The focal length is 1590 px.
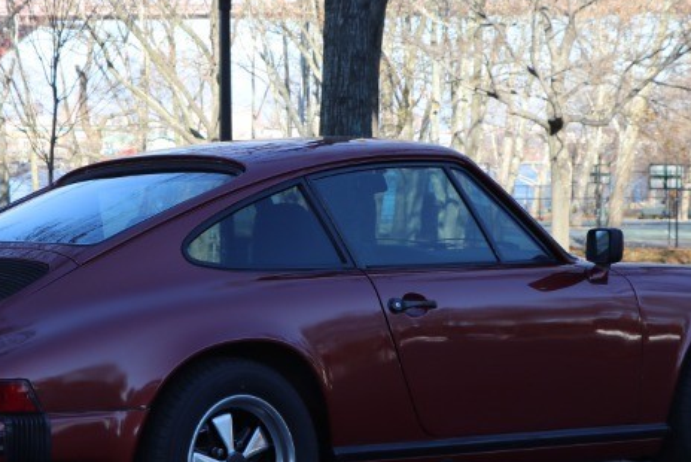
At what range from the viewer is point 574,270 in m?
6.53

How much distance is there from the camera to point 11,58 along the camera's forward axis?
31.9m

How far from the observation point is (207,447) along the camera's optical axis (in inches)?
210

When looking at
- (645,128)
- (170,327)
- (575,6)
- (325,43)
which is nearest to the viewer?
(170,327)

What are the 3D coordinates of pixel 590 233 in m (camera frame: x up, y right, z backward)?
(-0.01, 0.95, -6.25)

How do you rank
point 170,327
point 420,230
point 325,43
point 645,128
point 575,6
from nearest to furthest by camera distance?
1. point 170,327
2. point 420,230
3. point 325,43
4. point 575,6
5. point 645,128

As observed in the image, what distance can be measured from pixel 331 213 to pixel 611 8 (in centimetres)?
2666

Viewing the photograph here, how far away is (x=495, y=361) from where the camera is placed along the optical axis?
611 cm

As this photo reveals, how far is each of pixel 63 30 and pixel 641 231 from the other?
31.5 m

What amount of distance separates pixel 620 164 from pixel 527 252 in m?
38.6

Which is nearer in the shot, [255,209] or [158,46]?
[255,209]

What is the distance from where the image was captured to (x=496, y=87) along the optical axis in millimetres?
31506

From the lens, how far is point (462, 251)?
6283 millimetres

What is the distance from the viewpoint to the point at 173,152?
626cm

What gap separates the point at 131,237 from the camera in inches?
214

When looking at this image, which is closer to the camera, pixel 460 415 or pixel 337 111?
pixel 460 415

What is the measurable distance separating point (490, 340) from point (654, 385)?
0.89 m

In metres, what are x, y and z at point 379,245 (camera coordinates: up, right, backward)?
(-0.05, 0.13, -6.05)

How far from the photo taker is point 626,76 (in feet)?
107

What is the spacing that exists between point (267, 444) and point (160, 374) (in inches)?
21.2

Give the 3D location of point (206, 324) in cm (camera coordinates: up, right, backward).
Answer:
(-31, -46, -531)

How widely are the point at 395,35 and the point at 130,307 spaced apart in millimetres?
26640

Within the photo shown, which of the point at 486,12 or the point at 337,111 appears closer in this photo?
the point at 337,111
